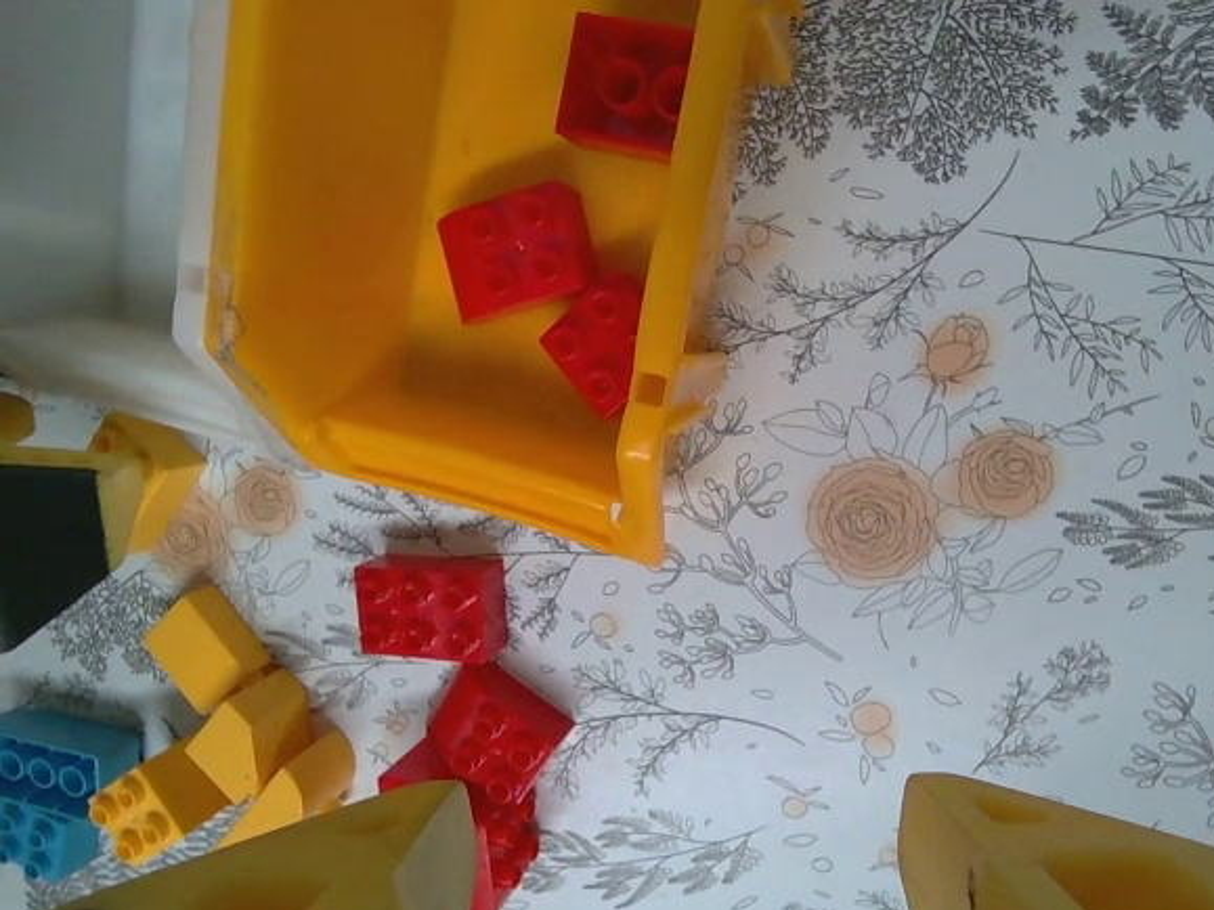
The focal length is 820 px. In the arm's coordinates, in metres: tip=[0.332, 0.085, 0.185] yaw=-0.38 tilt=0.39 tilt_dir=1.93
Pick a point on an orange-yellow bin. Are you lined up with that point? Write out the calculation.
Orange-yellow bin: pixel (336, 212)
Going straight down, the gripper lands at: (824, 532)
Offset right in the image ≈ -0.132 m
Offset up in the image ≈ 0.097 m
Image right, in the arm's axes = (cos(yaw), sin(yaw)) = (cos(-0.38), sin(-0.38)) = (0.929, -0.371)
Image up, in the arm's axes = (-sin(yaw), cos(yaw)) = (0.371, 0.929)
Move = offset right × image right + offset up × image up = -0.132 × (0.929, -0.371) + 0.097 × (0.371, 0.929) = (-0.087, 0.139) m
Target = tip + move = (0.332, 0.085) + (-0.087, 0.139) = (0.245, 0.224) m
Length of the move = √((-0.087)² + 0.139²) = 0.164 m
Lined up (within 0.02 m)? 0.164 ≥ 0.02, so no
